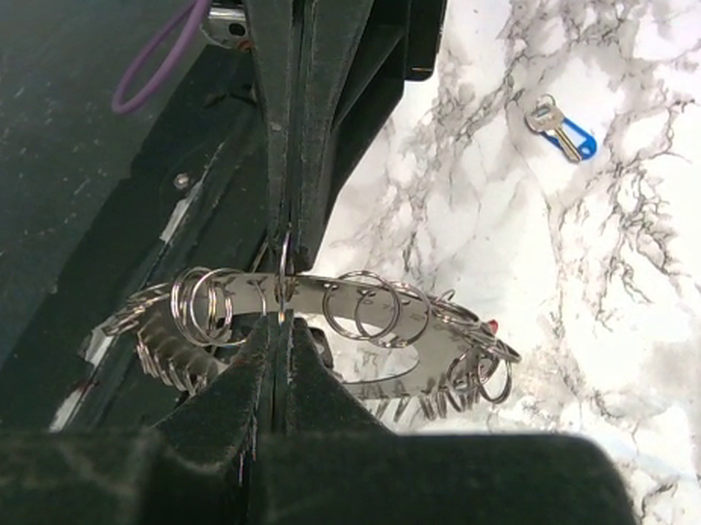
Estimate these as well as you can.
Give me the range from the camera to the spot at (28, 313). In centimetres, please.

Around 39.2 centimetres

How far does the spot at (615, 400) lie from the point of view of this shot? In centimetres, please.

Around 35.2 centimetres

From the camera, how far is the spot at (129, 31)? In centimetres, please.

Around 51.0 centimetres

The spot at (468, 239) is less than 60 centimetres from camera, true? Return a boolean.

True

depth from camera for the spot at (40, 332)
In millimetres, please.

Around 385 millimetres

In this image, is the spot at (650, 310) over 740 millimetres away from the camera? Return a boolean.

False

